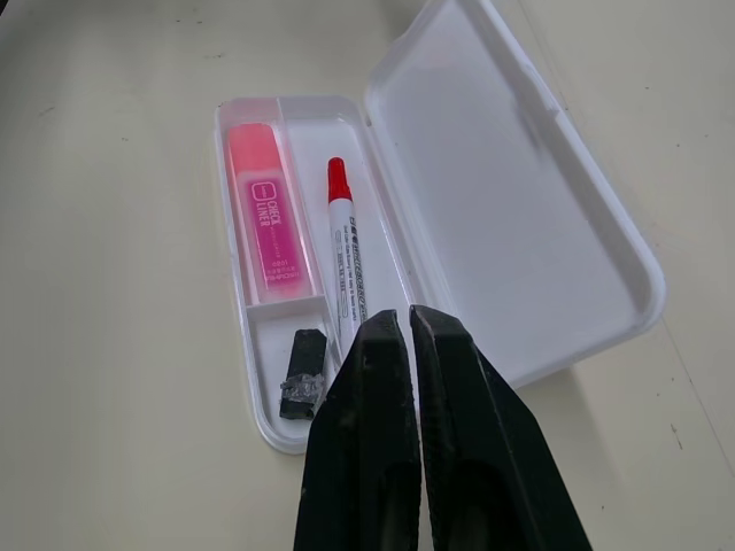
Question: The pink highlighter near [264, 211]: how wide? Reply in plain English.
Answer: Measured across, the pink highlighter near [264, 211] comes to 1.1 in.

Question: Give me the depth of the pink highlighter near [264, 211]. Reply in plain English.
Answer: In this image, the depth of the pink highlighter near [264, 211] is roughly 9.0 in.

